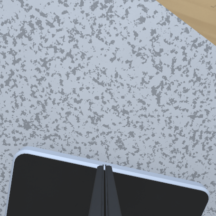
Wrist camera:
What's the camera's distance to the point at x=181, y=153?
12.1 centimeters
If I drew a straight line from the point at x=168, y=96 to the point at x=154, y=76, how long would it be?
1.6 centimeters
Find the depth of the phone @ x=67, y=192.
11.3 centimeters
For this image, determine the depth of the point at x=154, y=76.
10.7 centimeters
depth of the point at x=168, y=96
11.1 centimeters
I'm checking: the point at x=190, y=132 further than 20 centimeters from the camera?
no
